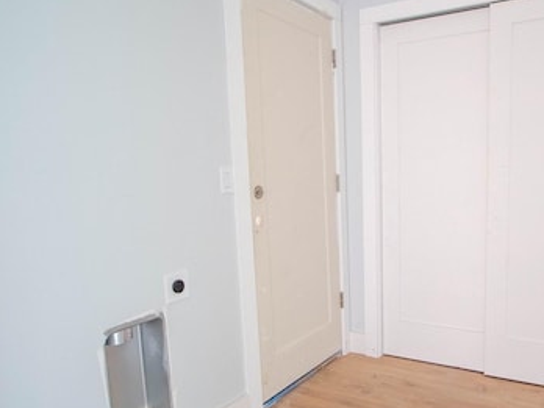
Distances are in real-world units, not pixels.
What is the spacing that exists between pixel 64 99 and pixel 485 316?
2.20 meters

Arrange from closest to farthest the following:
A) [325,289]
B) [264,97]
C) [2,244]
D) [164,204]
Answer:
[2,244]
[164,204]
[264,97]
[325,289]

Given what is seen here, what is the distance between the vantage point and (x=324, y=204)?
263cm

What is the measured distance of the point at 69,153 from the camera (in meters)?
1.54

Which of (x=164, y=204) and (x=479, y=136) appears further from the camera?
(x=479, y=136)

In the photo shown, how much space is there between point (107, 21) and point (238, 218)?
0.89m

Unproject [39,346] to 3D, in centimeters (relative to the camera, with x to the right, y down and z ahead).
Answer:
(-68, 43, 146)

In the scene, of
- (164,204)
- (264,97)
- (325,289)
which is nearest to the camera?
(164,204)

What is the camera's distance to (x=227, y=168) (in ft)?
6.68

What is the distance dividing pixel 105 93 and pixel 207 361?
113cm

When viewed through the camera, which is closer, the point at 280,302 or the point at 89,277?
the point at 89,277

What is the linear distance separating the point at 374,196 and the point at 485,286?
0.83 meters

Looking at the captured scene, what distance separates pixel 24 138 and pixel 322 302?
5.73ft

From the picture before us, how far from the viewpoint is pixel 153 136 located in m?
1.77

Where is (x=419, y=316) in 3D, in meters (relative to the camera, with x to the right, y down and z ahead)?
(0.91, 0.69, 2.61)

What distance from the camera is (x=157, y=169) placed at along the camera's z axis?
5.86 ft

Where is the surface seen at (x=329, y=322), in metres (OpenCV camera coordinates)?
(0.36, 0.73, 2.70)

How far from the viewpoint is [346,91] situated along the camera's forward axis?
2720 millimetres

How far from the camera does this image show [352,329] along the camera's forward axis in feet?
9.31

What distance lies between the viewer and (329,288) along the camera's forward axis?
269 cm

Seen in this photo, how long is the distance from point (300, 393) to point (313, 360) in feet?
0.80

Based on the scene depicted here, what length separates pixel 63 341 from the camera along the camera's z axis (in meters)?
1.51

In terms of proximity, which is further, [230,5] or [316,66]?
[316,66]
